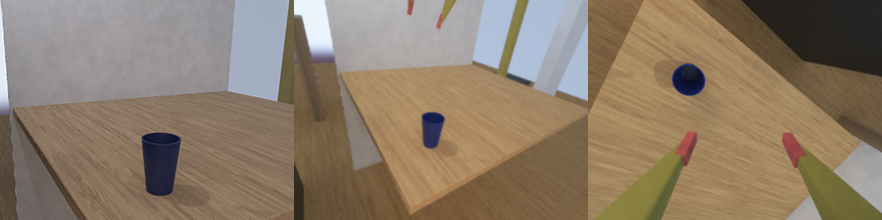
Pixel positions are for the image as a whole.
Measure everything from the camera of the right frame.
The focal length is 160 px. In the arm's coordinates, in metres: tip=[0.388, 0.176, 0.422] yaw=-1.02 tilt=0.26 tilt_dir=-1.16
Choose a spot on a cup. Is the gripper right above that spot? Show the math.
Cup: pixel (688, 80)
Spot straight below the gripper: (705, 67)
Offset right in the image ≈ -0.050 m
Offset up in the image ≈ -0.032 m
Image right, in the arm's axes = (cos(yaw), sin(yaw)) = (cos(-1.02), sin(-1.02)) = (0.523, -0.852)
Image up, in the arm's axes = (-sin(yaw), cos(yaw)) = (0.852, 0.523)
Move = offset right * image right + offset up * image up = -0.050 * (0.523, -0.852) + (-0.032) * (0.852, 0.523) = (-0.053, 0.026) m
Goal = tip + move = (0.388, 0.176) + (-0.053, 0.026) = (0.335, 0.202) m
Distance to move = sqrt((-0.053)^2 + 0.026^2) = 0.059 m
Lined up (within 0.02 m)? 0.059 >= 0.02, so no
